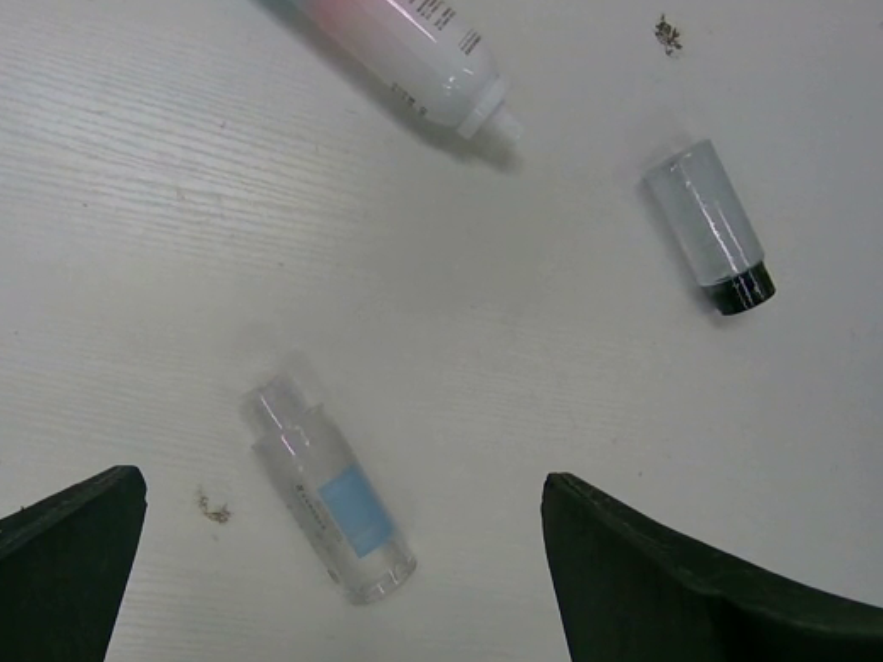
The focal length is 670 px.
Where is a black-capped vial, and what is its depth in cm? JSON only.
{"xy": [707, 226], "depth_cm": 34.5}
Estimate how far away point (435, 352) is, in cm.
34.9
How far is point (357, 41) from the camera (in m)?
0.309
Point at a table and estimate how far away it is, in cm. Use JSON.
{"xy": [33, 246], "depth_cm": 31.2}
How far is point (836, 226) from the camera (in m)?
0.388
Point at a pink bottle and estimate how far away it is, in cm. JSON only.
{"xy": [396, 33], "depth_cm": 29.9}
